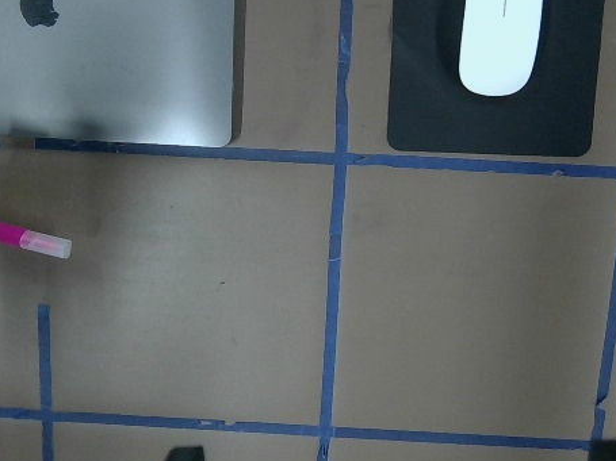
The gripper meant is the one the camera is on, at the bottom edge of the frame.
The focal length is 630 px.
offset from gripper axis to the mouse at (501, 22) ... Right 10.3 cm, then up 17.9 cm.
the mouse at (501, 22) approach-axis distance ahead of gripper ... 33.6 cm.
